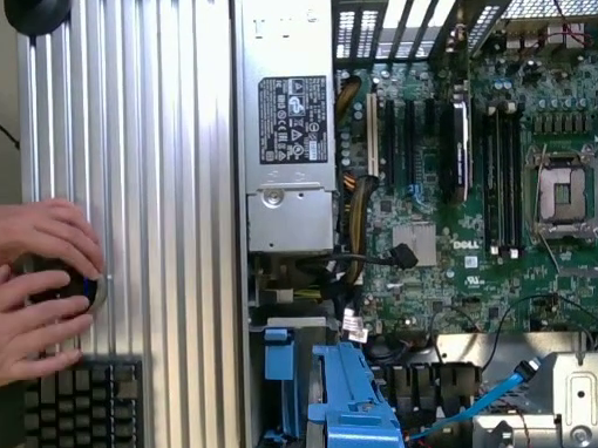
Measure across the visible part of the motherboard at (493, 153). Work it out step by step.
Actual size: about 29.2 cm
Endpoints: (488, 52), (503, 329)
Apparent size = sqrt((503 - 488)^2 + (329 - 52)^2) = 277 px
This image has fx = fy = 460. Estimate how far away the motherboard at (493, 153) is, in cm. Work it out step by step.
Depth = focal length * actual size / apparent size = 460 * 29.2 / 277 = 48.5 cm
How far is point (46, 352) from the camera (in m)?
0.520
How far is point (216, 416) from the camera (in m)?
0.518
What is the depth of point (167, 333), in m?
0.520
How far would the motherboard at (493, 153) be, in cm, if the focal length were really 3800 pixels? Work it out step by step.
Depth = focal length * actual size / apparent size = 3800 * 29.2 / 277 = 400.6 cm
